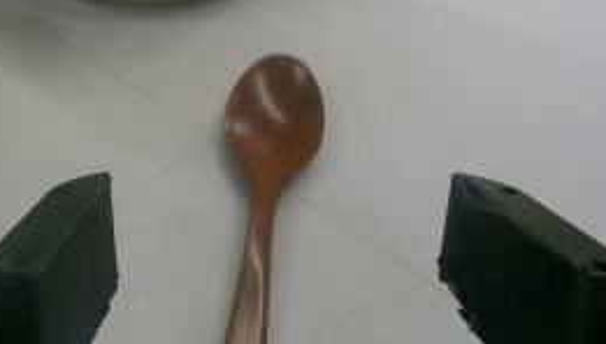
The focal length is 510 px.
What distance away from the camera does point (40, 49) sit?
23.8 cm

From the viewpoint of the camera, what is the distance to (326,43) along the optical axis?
0.27 meters

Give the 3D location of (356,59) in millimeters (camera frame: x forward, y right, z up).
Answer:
(263, 26, 57)

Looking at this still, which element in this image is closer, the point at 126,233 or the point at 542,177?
the point at 126,233

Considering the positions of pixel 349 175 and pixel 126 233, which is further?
pixel 349 175

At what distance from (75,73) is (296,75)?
10.7cm

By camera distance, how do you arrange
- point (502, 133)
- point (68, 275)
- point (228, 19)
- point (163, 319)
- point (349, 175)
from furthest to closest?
point (228, 19) → point (502, 133) → point (349, 175) → point (163, 319) → point (68, 275)

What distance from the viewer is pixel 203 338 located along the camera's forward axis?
0.15 meters

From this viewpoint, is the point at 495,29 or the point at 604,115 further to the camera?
the point at 495,29

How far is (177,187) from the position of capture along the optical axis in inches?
7.57

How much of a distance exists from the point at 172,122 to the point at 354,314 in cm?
11.1

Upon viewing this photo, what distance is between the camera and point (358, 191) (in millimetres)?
204

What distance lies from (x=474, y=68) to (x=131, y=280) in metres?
0.20

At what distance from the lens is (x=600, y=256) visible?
0.07m

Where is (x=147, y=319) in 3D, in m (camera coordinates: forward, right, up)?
(0.155, -0.050, -0.047)

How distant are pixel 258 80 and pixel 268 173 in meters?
0.04

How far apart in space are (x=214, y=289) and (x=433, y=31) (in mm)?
196

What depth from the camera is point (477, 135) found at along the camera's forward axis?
234 mm

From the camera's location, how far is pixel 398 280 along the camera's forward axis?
0.18m

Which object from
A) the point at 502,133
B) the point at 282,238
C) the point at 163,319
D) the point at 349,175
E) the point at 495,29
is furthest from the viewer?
the point at 495,29

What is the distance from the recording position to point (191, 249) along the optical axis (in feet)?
0.57

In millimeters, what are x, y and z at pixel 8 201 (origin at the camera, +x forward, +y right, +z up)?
(176, -111, -11)

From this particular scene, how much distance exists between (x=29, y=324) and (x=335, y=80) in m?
0.20
